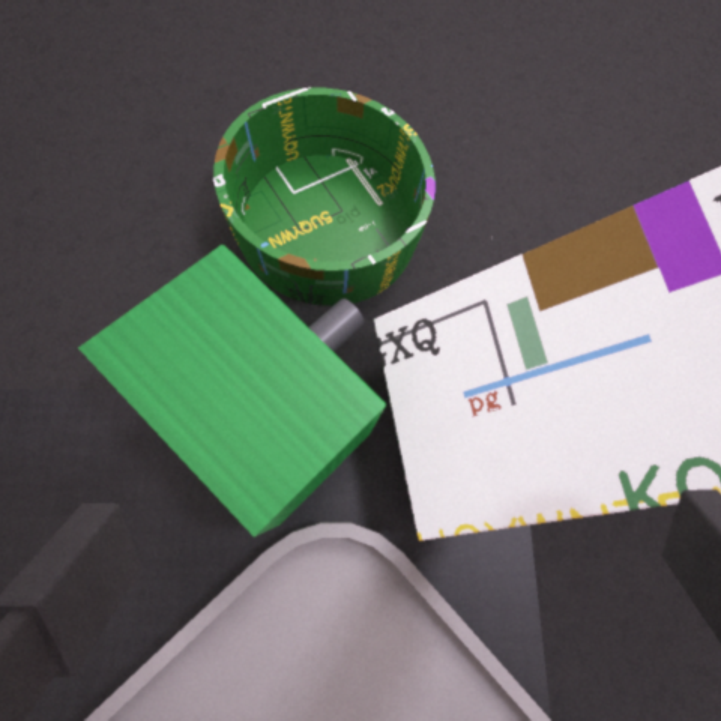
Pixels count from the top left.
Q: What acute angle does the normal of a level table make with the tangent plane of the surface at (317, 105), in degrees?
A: 1°
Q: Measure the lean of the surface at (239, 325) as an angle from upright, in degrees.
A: 90°
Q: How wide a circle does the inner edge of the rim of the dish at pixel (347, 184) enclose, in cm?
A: 7.3 centimetres
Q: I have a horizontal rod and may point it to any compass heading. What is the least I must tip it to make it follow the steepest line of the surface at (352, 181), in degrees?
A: 0°
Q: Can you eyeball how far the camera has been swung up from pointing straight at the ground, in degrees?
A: 18°
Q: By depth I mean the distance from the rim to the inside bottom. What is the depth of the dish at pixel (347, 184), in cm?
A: 3.1 centimetres
